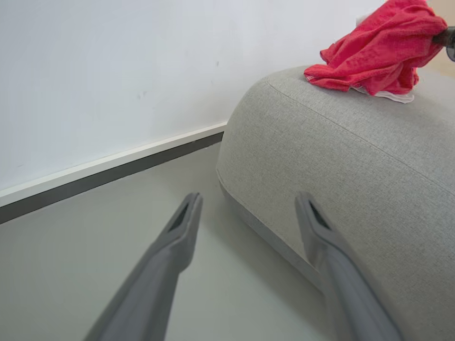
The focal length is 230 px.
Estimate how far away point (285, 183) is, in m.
0.362
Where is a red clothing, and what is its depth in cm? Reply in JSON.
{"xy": [374, 58], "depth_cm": 30.6}
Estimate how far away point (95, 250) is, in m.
0.420
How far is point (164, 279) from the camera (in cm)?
6.9
